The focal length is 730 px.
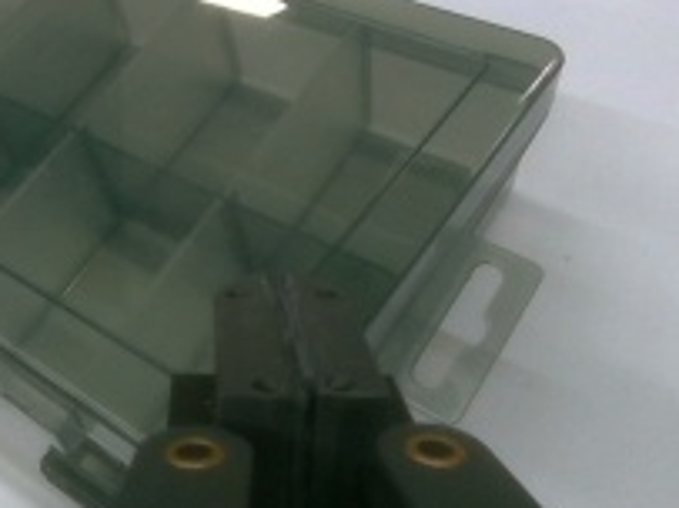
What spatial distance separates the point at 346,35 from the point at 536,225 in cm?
7.3

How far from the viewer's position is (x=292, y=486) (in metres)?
0.079

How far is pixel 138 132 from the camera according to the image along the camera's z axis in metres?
0.212

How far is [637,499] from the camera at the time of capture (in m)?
0.172

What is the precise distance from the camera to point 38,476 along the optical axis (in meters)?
0.178

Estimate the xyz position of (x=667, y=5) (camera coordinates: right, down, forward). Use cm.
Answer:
(10.0, -7.7, 25.0)

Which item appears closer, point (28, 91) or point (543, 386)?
point (543, 386)

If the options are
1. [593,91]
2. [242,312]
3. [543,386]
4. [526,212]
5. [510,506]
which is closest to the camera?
[510,506]

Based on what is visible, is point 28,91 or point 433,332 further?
point 28,91

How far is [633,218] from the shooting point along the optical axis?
21.0cm

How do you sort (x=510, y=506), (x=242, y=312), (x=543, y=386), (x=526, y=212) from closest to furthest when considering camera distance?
1. (x=510, y=506)
2. (x=242, y=312)
3. (x=543, y=386)
4. (x=526, y=212)

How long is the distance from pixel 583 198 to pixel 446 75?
5.4cm

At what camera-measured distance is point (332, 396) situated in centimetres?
7.7

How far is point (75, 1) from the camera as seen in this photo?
0.227 m

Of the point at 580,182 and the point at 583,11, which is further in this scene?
the point at 583,11

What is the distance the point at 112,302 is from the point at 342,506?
0.140 meters

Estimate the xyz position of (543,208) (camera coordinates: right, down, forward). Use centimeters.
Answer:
(5.5, -1.2, 21.3)

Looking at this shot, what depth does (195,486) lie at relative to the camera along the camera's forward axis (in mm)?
64

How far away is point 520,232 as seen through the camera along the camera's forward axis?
0.210 metres

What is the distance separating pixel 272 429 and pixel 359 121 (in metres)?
0.134

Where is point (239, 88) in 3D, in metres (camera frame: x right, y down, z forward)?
(-0.031, -0.051, 0.224)

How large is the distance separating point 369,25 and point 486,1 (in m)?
0.076
